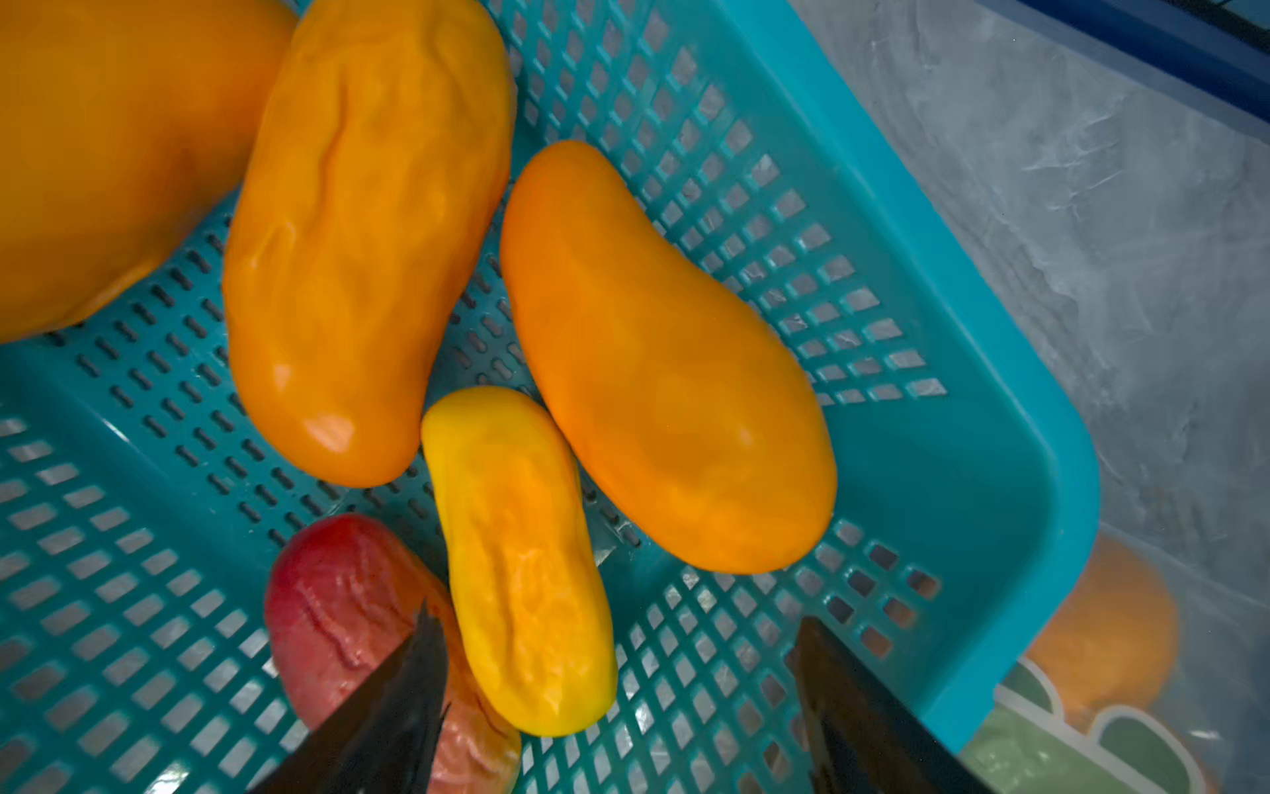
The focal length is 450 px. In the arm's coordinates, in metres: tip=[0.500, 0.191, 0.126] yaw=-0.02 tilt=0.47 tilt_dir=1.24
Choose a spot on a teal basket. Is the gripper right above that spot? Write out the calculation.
Teal basket: pixel (152, 503)
Spot straight below the gripper: (597, 540)
Offset right in the image ≈ -0.159 m
Offset up in the image ≈ 0.010 m
Image right, in the arm's axes = (cos(yaw), sin(yaw)) = (cos(-0.02), sin(-0.02)) = (1.000, -0.020)
Image up, in the arm's axes = (-sin(yaw), cos(yaw)) = (0.020, 1.000)
Move = offset right × image right + offset up × image up = -0.159 × (1.000, -0.020) + 0.010 × (0.020, 1.000) = (-0.159, 0.013) m
New position = tip + move = (0.500, 0.191) + (-0.159, 0.013) = (0.341, 0.204) m
Length of the move = √((-0.159)² + 0.013²) = 0.160 m
Lined up (within 0.02 m)? 0.160 ≥ 0.02, so no
